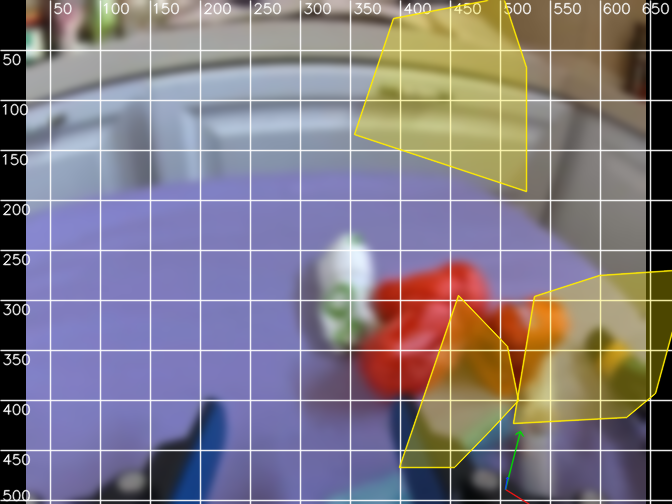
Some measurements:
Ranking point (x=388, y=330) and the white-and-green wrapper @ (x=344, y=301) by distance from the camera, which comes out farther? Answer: white-and-green wrapper @ (x=344, y=301)
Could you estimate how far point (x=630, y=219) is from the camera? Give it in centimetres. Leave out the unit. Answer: 57.8
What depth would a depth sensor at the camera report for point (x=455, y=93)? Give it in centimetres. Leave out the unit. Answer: 57.6
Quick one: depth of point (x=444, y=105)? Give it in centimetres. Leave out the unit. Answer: 58.6
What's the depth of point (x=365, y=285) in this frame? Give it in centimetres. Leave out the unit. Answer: 20.7
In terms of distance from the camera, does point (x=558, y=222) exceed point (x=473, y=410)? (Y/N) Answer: Y
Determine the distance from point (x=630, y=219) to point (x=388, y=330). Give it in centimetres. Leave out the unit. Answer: 69.7
